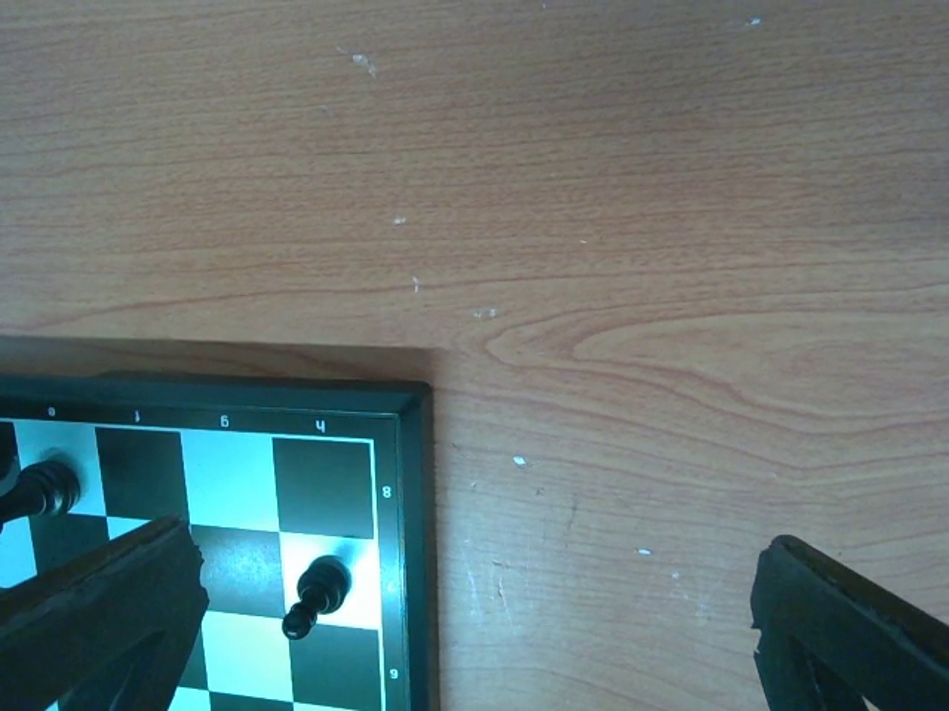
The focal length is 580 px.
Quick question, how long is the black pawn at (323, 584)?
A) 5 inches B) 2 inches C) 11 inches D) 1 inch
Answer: D
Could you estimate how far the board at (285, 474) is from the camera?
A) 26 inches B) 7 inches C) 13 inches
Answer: B
